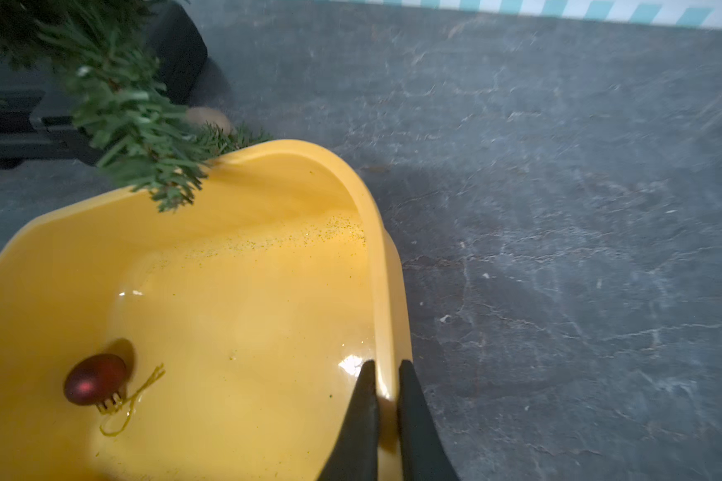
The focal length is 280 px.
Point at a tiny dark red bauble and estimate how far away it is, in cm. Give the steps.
Pixel: (97, 376)
Edges: (85, 358), (104, 399)
Apparent span = sqrt((104 - 85)**2 + (399 - 358)**2) = 45 px
Actual span ~ 2.8 cm
Distance from the camera = focal length * actual span / apparent span = 280 * 2.8 / 45 = 17.4 cm
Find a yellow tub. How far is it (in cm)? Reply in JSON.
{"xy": [246, 290], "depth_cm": 18.2}
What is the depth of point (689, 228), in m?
0.239
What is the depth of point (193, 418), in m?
0.173
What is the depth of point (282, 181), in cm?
13.9
